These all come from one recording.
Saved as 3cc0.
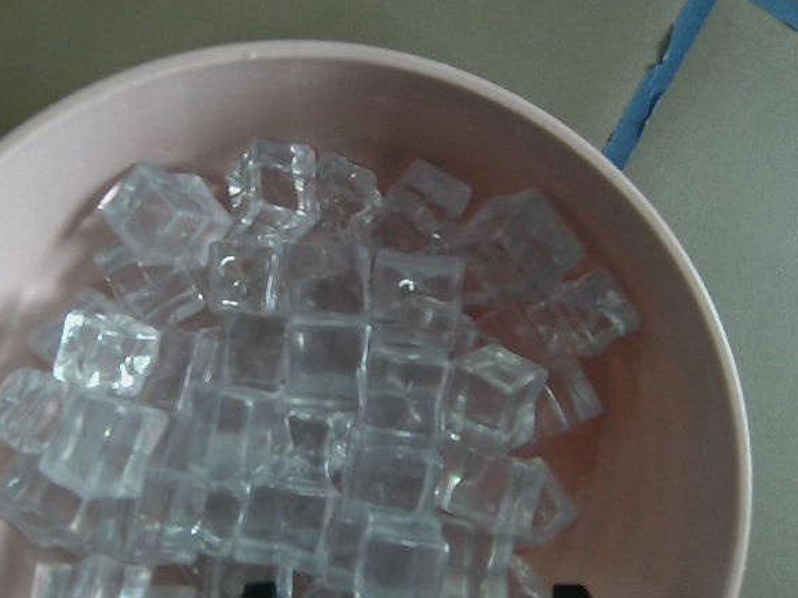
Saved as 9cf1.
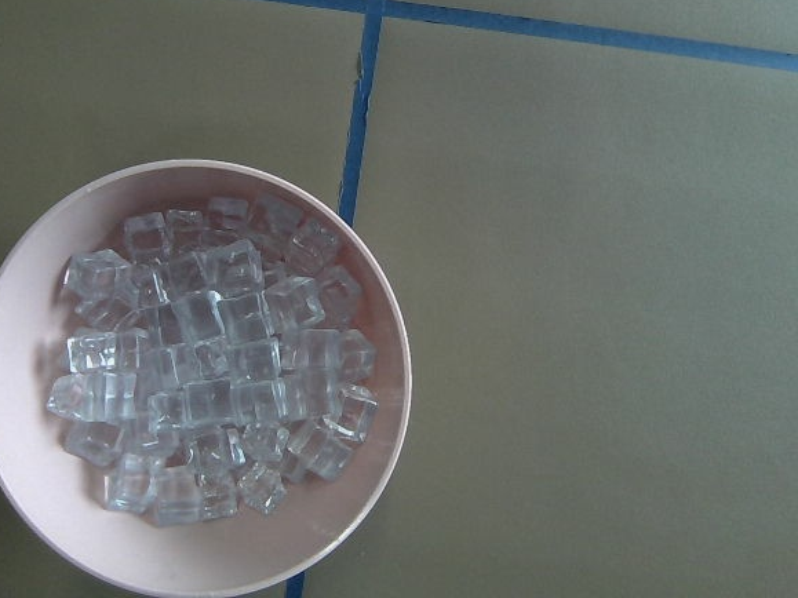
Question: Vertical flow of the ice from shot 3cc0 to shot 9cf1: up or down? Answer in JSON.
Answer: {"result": "down"}

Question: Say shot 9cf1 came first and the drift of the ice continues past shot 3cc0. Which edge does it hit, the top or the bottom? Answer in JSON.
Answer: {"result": "the top"}

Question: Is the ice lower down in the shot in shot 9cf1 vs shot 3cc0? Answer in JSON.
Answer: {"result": "yes"}

